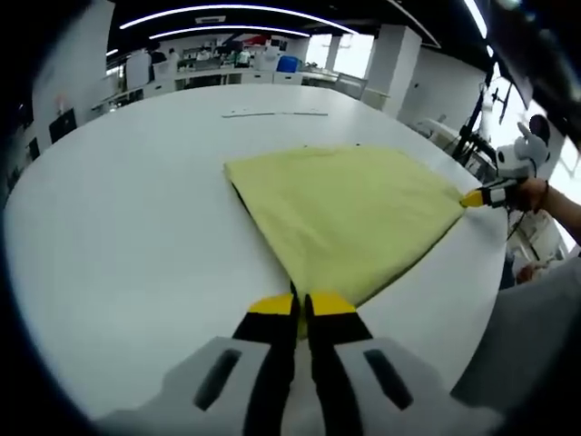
the depth at the thin pale strip near (277,113)? A rough figure will do.
44 cm
What's the distance from my viewpoint to the blue container near (289,64)? A rough figure will do.
197 cm
how far away is the yellow garment near (349,213) from the camera in this shot
A rough figure will do.
19 cm
Would you say pixel (365,74) lies more than 800 cm from where the camera is?
No
How far does pixel (154,148) lie from the point of view of this shot? A rough figure will do.
26 cm
For this image, is pixel (165,282) less than 5 cm away from the camera?
No
